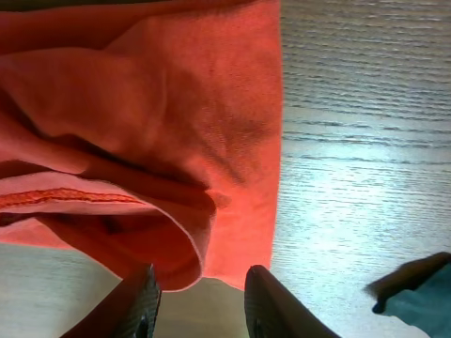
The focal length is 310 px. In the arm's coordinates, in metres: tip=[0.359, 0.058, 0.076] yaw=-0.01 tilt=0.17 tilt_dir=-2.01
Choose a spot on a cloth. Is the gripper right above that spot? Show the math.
Cloth: pixel (92, 112)
Spot straight below the gripper: (210, 154)
Gap right in the image ≈ -0.056 m
Gap up in the image ≈ 0.024 m
Image right, in the arm's axes = (cos(yaw), sin(yaw)) = (cos(-0.01), sin(-0.01)) = (1.000, -0.010)
Image up, in the arm's axes = (-sin(yaw), cos(yaw)) = (0.010, 1.000)
Move = gap right * image right + gap up * image up = -0.056 * (1.000, -0.010) + 0.024 * (0.010, 1.000) = (-0.056, 0.025) m
New position = tip + move = (0.359, 0.058) + (-0.056, 0.025) = (0.303, 0.083) m
Length of the move = sqrt((-0.056)^2 + 0.025^2) = 0.061 m
Lined up (within 0.02 m)? 0.061 >= 0.02, so no
